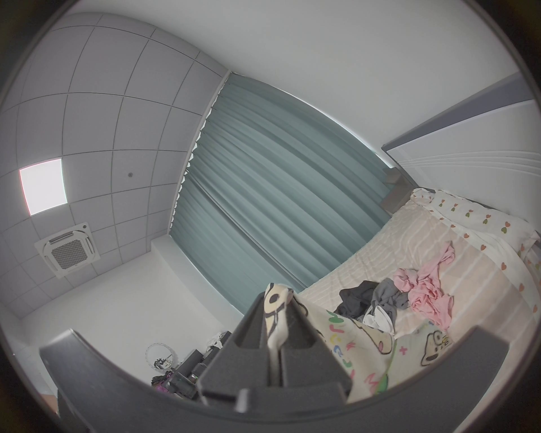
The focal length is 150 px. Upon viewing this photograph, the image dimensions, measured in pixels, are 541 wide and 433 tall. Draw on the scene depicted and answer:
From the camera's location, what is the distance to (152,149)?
1.478m

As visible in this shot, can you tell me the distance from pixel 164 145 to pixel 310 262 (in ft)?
8.113

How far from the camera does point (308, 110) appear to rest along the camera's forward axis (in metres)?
1.281

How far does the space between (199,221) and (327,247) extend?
204.2 cm

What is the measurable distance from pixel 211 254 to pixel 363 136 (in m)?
2.713

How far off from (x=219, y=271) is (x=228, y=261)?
397 millimetres

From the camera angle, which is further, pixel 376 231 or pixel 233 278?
pixel 233 278

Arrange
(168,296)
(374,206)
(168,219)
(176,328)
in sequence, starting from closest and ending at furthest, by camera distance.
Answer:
(374,206) → (176,328) → (168,296) → (168,219)

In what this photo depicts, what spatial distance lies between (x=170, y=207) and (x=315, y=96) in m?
2.936

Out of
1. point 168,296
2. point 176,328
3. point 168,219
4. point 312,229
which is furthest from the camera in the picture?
point 168,219

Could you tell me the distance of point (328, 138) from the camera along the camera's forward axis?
4.268ft

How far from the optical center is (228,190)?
1928mm

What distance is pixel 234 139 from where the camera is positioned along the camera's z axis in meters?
1.704

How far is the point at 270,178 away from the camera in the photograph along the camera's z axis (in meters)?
1.651

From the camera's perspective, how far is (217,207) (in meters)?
2.091

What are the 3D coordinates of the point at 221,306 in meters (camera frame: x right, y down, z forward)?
(-0.966, 1.759, 2.523)

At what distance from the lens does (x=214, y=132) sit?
1.802 metres

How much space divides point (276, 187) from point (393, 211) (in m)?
1.198

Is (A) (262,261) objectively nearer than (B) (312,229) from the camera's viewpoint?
No

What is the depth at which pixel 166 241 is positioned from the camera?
2816mm

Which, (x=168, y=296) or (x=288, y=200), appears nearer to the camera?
(x=288, y=200)

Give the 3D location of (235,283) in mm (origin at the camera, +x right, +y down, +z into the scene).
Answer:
(-604, 1177, 2396)

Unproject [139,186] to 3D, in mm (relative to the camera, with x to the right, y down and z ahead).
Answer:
(-1902, -438, 1641)
